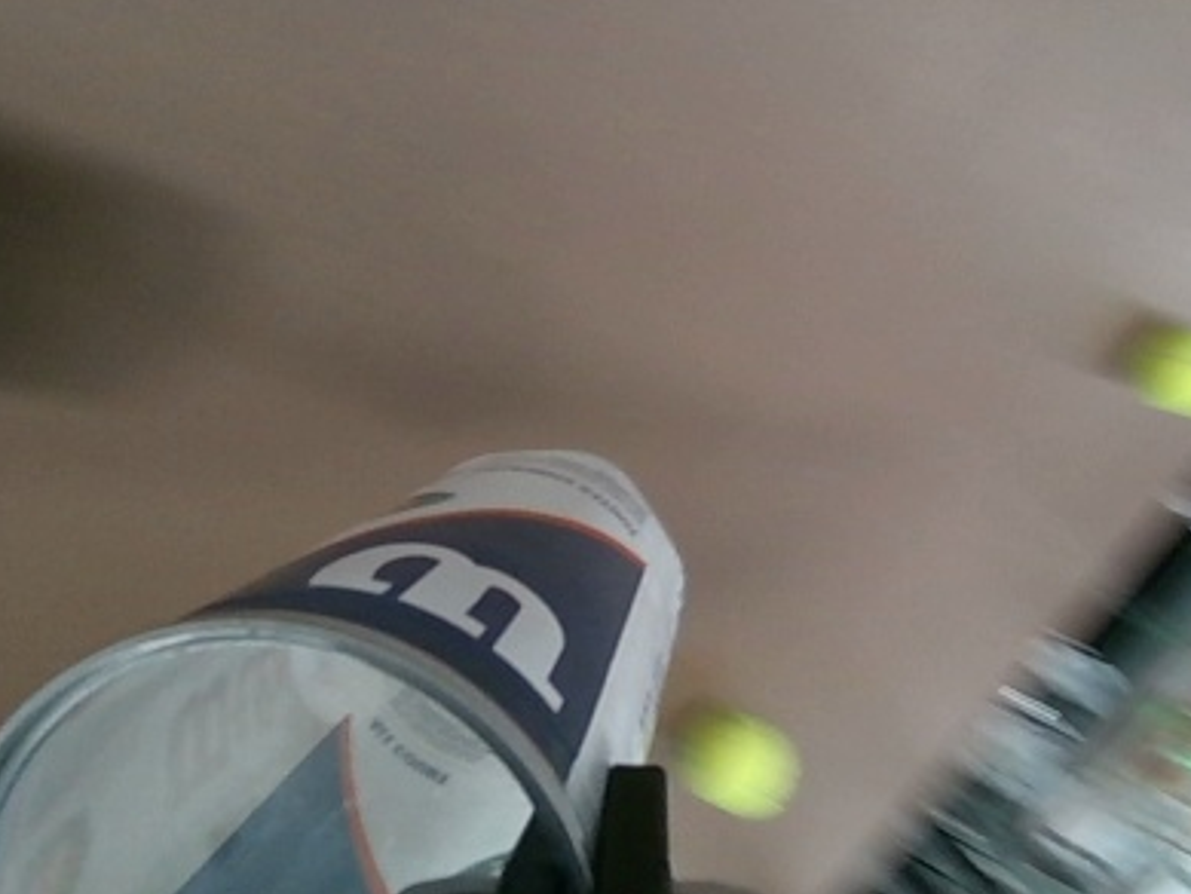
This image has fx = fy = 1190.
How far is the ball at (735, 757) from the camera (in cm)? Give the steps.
Actual span ≈ 6.5 cm
Edges: (713, 804), (756, 716)
Span in the image = √((756 − 713)² + (804 − 716)²) = 98 px
Depth = focal length × actual span ÷ span in the image = 1190 × 6.5 ÷ 98 = 78.9 cm
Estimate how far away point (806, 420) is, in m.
0.666
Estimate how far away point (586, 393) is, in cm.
53.6
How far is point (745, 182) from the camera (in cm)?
51.4
